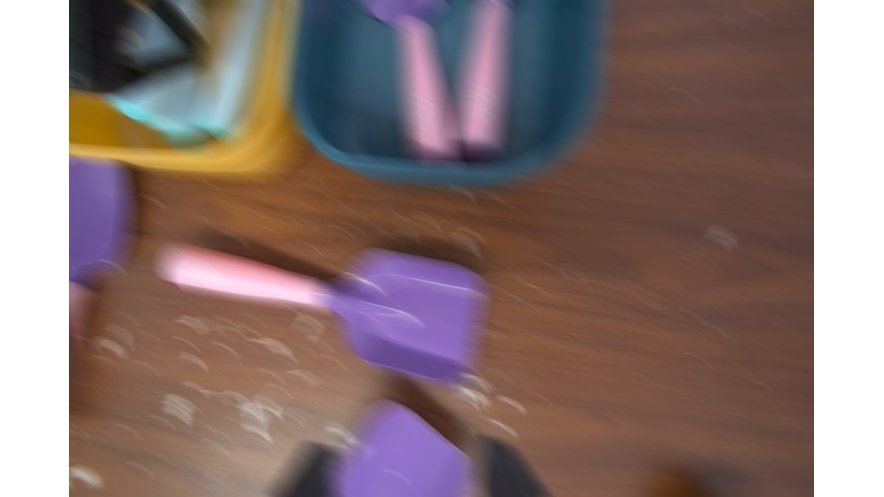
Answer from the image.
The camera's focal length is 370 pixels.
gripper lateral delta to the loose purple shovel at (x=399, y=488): 0.4 cm right
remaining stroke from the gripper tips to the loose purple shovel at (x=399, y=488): 8.4 cm
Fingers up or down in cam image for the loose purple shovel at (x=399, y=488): Down
